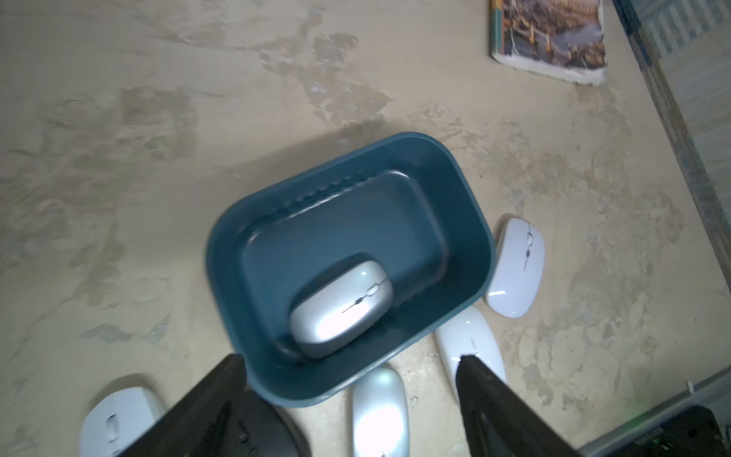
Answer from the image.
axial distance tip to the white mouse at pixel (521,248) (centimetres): 19.8
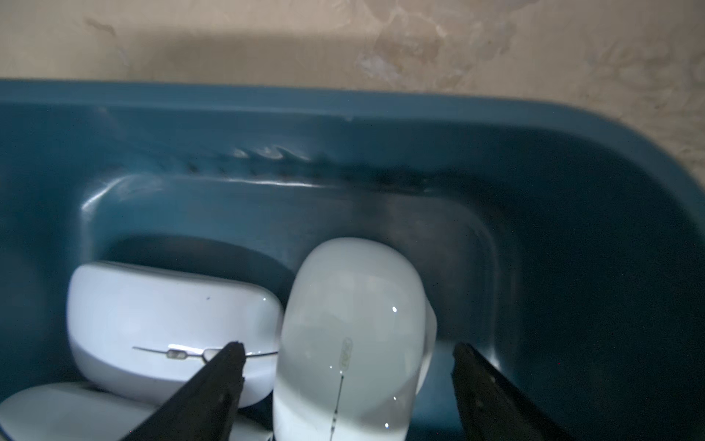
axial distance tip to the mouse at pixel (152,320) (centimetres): 1.5
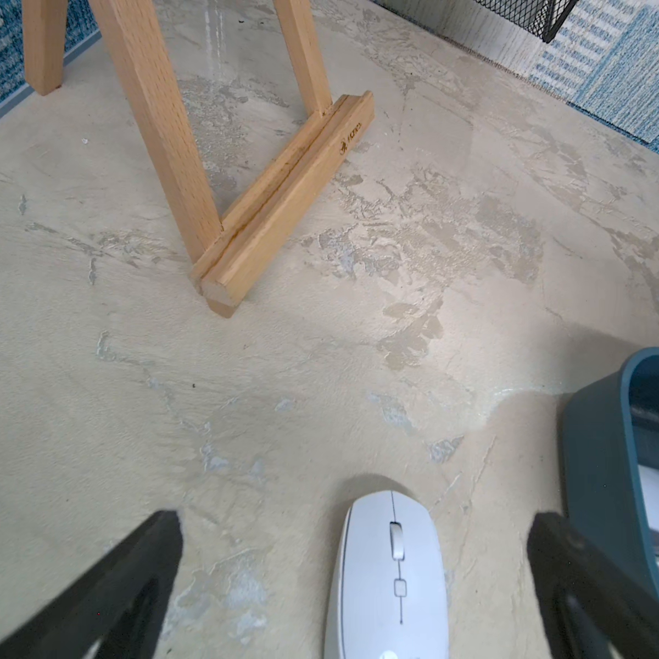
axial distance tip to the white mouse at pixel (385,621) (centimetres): 2.9
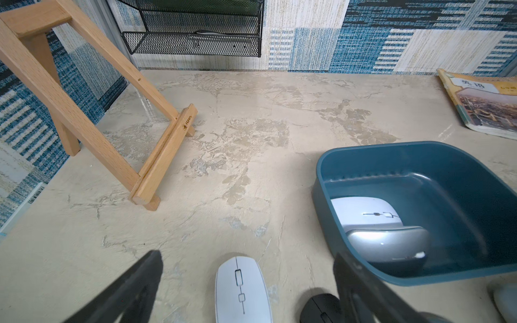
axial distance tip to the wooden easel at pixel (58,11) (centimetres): 18.1
